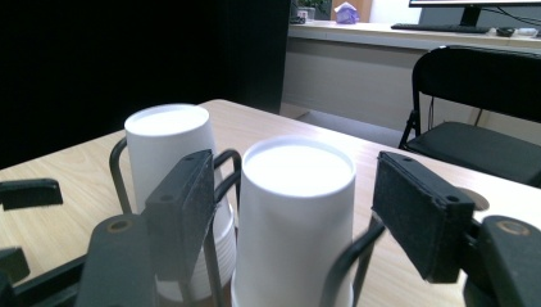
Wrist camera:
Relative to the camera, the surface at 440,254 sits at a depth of 7 cm.
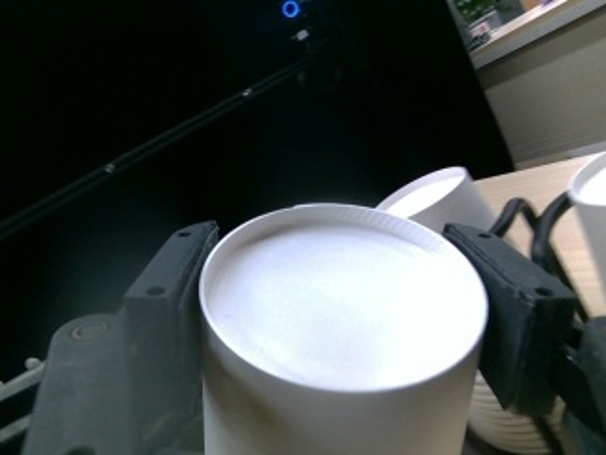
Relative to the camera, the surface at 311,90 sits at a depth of 150 cm.
